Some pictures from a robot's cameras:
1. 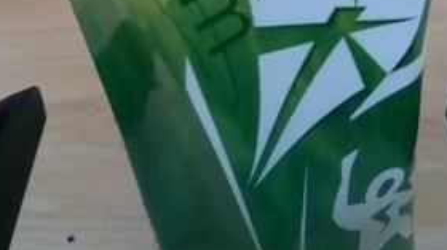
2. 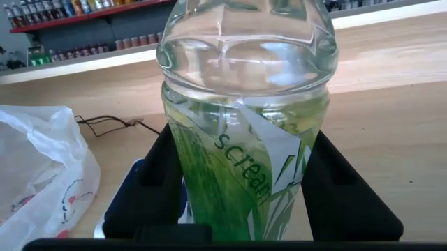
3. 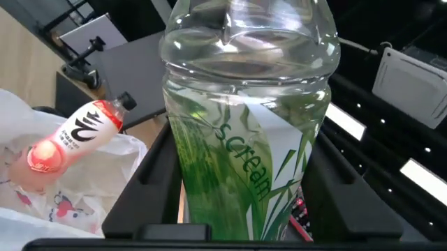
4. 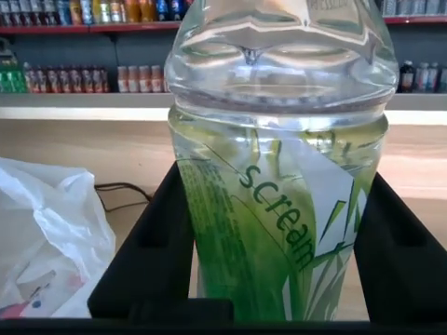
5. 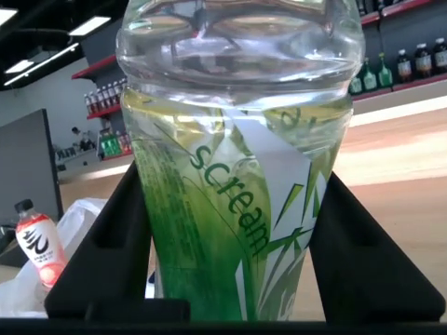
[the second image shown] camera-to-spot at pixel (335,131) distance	38 cm
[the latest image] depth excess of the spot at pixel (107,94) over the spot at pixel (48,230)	198 cm
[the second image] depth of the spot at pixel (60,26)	217 cm
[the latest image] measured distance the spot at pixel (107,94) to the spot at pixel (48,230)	222 cm
